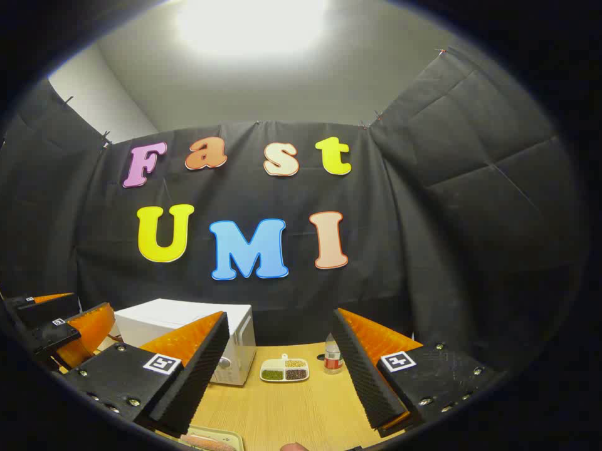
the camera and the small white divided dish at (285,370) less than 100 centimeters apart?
Yes

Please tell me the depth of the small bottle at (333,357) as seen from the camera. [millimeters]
477 millimeters

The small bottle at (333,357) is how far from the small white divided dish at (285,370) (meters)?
0.169 meters

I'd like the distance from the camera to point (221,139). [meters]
1.018 meters

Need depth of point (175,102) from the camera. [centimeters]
179.5 centimeters

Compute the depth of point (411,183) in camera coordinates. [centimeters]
86.0 centimeters

